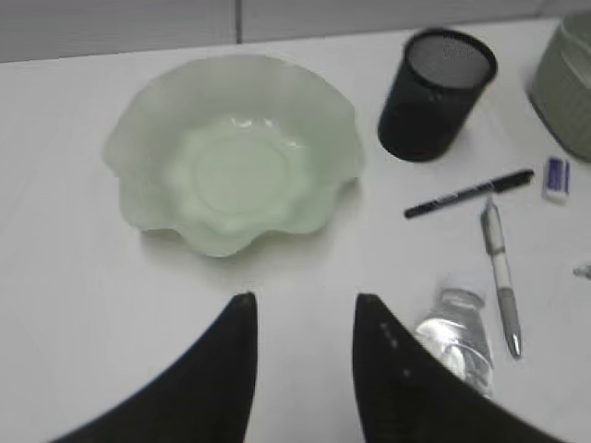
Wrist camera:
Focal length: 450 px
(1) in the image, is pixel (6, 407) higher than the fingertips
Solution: no
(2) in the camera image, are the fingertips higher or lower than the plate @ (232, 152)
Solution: lower
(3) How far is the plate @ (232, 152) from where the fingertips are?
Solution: 34 centimetres
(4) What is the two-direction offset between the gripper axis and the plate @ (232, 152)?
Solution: left 7 centimetres, down 4 centimetres
